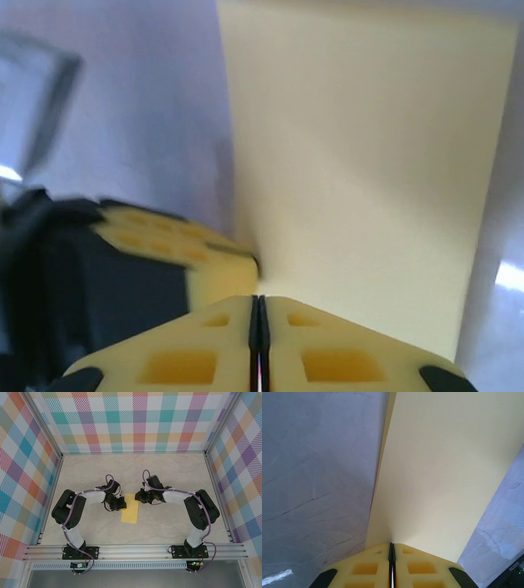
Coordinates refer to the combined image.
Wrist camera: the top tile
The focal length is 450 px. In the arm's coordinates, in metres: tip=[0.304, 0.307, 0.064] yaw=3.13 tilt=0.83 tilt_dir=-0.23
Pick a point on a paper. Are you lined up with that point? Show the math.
Paper: at (372, 159)
Spot straight below the gripper: (400, 230)
Error right in the image ≈ -0.010 m
Error up in the image ≈ 0.020 m
Image right, in the arm's axes = (cos(yaw), sin(yaw)) = (cos(3.13), sin(3.13)) = (-1.000, 0.012)
Image up, in the arm's axes = (-sin(yaw), cos(yaw)) = (-0.012, -1.000)
Move = error right * image right + error up * image up = -0.010 * (-1.000, 0.012) + 0.020 * (-0.012, -1.000) = (0.010, -0.020) m
Target = tip + move = (0.304, 0.307) + (0.010, -0.020) = (0.314, 0.287) m
Distance to move = sqrt(0.010^2 + (-0.020)^2) = 0.022 m
Lined up (within 0.02 m)? 0.022 >= 0.02, so no
